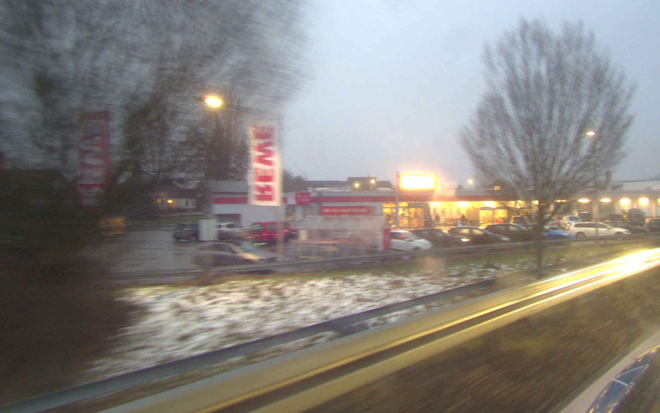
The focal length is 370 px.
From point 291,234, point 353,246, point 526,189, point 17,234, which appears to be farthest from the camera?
point 291,234

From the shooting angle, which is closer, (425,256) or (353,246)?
(353,246)

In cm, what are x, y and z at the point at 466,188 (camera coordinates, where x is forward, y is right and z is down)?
(5193, 1887, -243)

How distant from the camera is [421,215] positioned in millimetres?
50833

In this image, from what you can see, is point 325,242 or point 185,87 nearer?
point 185,87

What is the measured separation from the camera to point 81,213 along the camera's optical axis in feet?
14.0

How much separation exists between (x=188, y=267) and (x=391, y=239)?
37.1 feet

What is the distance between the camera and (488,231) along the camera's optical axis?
994 inches

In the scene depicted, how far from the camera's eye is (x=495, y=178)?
37.9 feet

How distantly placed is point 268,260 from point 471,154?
33.5ft

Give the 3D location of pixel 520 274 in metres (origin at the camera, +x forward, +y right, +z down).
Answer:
(16.77, 8.43, 2.88)

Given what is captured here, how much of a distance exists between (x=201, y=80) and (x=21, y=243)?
2.98 metres

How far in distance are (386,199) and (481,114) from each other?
36.6 metres

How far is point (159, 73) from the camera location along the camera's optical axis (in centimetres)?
247

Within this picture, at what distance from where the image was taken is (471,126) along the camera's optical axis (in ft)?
41.0

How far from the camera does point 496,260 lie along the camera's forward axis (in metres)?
21.8

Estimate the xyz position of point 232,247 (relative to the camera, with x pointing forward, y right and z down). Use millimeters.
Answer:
(18721, -4923, 1992)

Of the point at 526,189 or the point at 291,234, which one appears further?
the point at 291,234

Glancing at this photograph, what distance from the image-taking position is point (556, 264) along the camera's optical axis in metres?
19.5

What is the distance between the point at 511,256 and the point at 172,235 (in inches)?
1028

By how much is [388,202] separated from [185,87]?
48.6 metres

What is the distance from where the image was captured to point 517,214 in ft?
39.9

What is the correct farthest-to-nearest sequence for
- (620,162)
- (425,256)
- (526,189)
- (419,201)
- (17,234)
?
1. (419,201)
2. (425,256)
3. (526,189)
4. (620,162)
5. (17,234)
